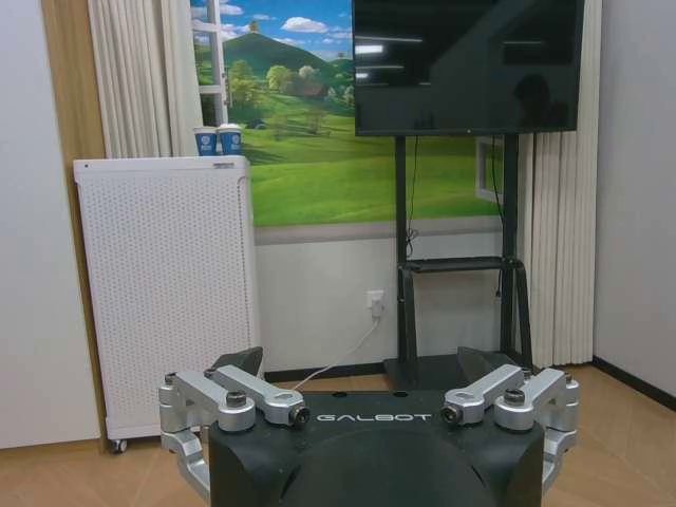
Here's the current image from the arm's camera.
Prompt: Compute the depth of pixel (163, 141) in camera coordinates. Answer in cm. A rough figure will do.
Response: Approximately 171 centimetres

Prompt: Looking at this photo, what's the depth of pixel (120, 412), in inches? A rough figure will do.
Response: Approximately 60 inches

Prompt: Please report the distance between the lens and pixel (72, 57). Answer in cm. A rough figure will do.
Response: Approximately 144 centimetres

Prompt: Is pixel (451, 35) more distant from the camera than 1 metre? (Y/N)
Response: Y

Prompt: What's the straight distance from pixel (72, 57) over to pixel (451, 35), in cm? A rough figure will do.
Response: Approximately 142 centimetres

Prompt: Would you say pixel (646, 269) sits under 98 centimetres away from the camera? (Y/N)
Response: N

